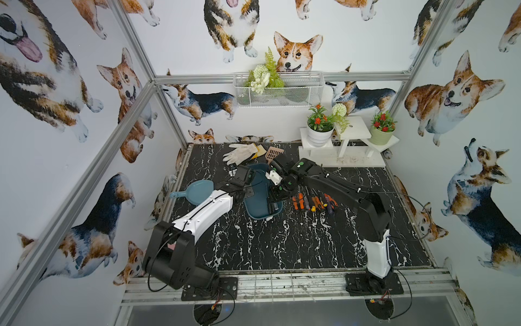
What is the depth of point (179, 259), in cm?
42.5
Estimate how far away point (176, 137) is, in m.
1.18
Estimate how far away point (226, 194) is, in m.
0.60
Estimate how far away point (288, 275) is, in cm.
78.6
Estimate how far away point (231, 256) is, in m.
0.83
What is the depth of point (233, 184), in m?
0.67
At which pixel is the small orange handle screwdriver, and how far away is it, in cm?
(318, 200), 96.7 cm
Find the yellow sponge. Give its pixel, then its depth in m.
(261, 150), 1.191 m
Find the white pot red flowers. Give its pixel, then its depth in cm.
(320, 126), 88.9 cm
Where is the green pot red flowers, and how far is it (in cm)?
(381, 129), 93.8 cm
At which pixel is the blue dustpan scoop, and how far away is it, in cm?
(194, 192), 102.9 cm
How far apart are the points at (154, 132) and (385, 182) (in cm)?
117.4
